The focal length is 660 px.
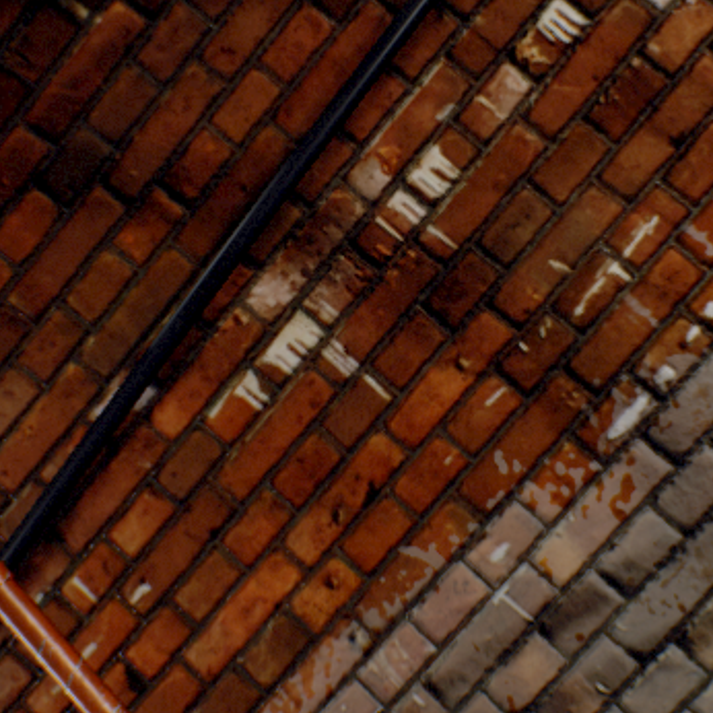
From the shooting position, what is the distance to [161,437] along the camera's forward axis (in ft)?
4.60

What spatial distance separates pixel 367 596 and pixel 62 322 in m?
0.82

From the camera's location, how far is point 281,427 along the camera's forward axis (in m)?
1.36

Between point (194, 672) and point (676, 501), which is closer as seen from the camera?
point (676, 501)

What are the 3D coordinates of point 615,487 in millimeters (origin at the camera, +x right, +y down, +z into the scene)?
(482, 234, 1248)

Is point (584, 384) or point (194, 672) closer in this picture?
point (584, 384)

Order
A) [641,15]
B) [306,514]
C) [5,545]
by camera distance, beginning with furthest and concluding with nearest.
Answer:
1. [5,545]
2. [306,514]
3. [641,15]

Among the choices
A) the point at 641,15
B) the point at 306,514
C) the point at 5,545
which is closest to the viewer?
the point at 641,15

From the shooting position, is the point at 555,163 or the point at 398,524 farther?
the point at 398,524

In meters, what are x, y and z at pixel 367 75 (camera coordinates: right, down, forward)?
(0.02, -0.52, 1.16)

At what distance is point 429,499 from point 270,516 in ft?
1.05

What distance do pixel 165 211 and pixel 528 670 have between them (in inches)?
44.1

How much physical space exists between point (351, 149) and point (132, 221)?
1.52 feet

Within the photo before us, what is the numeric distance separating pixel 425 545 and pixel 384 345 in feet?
1.28

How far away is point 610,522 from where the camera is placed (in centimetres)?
126

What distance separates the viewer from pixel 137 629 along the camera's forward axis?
147 cm

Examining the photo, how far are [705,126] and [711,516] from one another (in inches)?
28.0

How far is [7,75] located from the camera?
48.9 inches

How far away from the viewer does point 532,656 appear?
51.8 inches

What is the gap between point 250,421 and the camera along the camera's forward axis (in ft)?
4.49

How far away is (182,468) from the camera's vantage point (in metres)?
1.41

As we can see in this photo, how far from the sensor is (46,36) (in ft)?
4.00

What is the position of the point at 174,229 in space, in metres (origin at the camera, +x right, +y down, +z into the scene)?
(-0.36, -0.26, 1.32)
